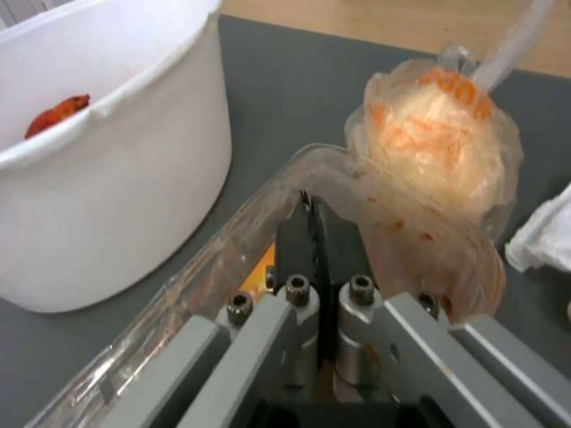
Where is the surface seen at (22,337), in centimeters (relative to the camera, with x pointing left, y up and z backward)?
(16.5, -5.9, -18.1)

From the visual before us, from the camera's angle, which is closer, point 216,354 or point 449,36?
point 216,354

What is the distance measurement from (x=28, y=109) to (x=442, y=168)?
334 millimetres

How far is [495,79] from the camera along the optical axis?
173 mm

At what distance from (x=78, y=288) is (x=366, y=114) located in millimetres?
184

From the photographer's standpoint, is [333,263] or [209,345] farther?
[333,263]

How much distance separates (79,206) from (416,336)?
0.15m

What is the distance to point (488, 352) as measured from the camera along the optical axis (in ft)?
0.22

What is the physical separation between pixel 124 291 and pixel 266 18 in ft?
1.25

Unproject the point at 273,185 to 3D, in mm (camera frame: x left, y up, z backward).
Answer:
(9, 15, -215)

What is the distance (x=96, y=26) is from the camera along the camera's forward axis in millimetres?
274

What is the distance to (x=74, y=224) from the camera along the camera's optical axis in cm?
14.4

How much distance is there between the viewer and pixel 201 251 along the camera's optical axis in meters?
0.20

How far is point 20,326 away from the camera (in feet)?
0.61

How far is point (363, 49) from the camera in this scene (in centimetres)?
31.9

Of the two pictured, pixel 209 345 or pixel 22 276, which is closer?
pixel 209 345

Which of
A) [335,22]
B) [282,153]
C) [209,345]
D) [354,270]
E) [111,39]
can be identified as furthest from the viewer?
[335,22]

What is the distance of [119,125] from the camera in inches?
5.27

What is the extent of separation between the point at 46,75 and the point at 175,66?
207 mm

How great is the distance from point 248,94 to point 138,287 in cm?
18.8

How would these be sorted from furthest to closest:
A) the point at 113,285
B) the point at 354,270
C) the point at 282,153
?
the point at 282,153
the point at 113,285
the point at 354,270

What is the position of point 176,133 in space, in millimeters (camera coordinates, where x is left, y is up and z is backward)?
(62, 34, -165)

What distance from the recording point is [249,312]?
0.09 metres
